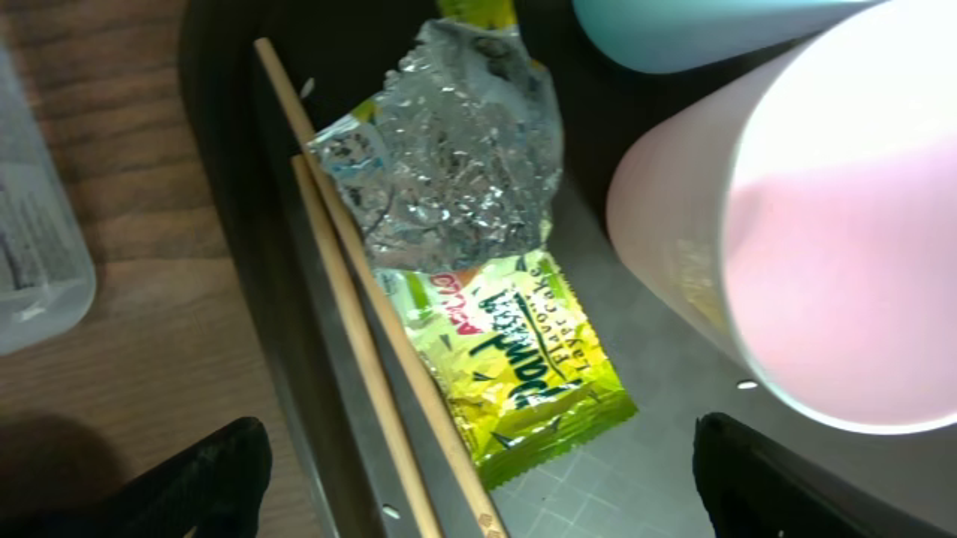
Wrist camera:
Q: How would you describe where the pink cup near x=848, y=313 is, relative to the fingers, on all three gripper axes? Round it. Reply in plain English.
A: For the tool tip to get to the pink cup near x=848, y=313, move it 8cm right, 2cm up and 2cm forward.
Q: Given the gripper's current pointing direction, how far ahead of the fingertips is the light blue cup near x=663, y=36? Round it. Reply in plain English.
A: Only counting the approach direction, the light blue cup near x=663, y=36 is forward of the fingertip plane by 6cm.
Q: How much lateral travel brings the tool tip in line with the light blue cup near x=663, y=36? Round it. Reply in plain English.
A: Laterally, the light blue cup near x=663, y=36 lies away from the gripper tips by 5cm right.
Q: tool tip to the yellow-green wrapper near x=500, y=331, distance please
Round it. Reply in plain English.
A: The yellow-green wrapper near x=500, y=331 sits 6cm from the gripper's fingertips.
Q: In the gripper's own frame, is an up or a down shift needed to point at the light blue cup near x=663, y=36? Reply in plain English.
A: To aim directly at the light blue cup near x=663, y=36, the end effector must shift, in its own frame, up.
